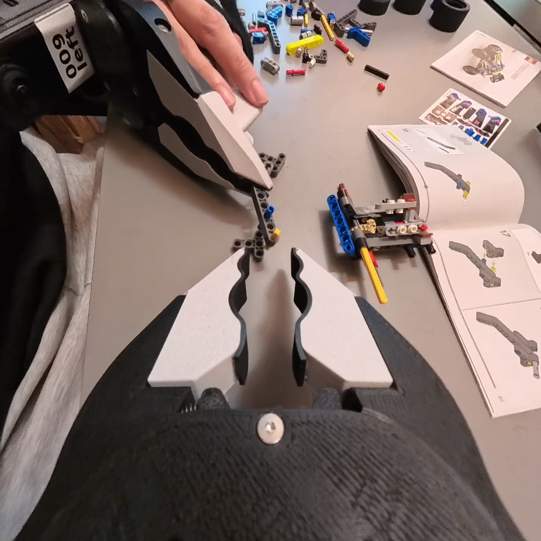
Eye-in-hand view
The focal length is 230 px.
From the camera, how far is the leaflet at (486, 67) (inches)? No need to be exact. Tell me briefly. Looks like 12 in.
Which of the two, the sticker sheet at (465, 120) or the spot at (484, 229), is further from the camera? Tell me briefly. I'd go with the sticker sheet at (465, 120).
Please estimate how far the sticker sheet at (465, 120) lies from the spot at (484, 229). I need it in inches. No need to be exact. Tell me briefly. Roughly 6 in.
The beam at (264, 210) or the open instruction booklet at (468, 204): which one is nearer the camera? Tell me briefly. Looks like the beam.
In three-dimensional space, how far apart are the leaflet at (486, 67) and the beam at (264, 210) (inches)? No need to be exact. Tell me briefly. Looks like 16 in.
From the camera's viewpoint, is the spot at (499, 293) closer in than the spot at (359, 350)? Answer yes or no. no
